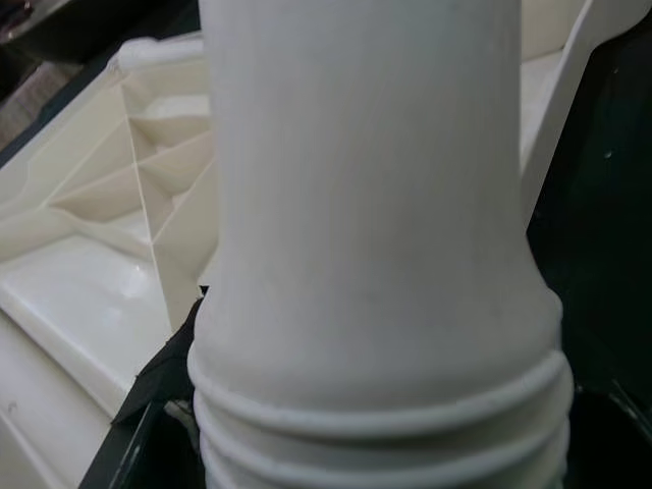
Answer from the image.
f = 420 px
Q: the depth at the spot at pixel (625,137)? Roughly is fine.
A: 15 centimeters
Q: the depth at the spot at pixel (536,118)? Roughly is fine.
A: 14 centimeters
Q: the depth at the spot at pixel (390,412)? Roughly is fine.
A: 5 centimeters
